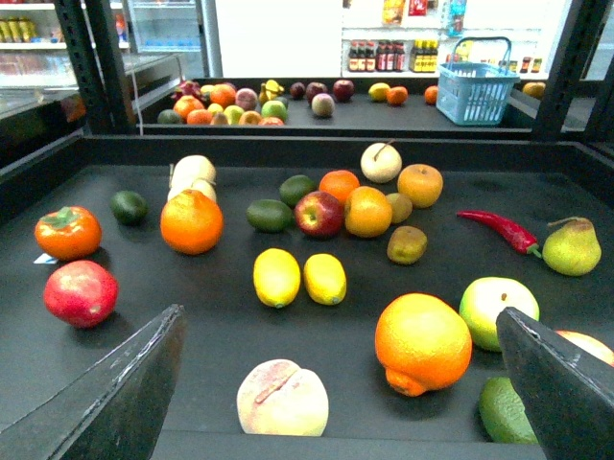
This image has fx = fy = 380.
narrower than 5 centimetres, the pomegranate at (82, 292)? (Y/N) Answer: N.
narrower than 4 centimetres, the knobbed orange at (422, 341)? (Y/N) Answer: N.
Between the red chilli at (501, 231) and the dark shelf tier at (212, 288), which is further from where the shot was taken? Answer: That's the red chilli.
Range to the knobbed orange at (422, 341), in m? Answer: That's 0.367 metres.
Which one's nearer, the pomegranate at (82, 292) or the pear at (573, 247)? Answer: The pomegranate.
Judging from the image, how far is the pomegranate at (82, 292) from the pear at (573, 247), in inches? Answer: Around 26.7 inches.
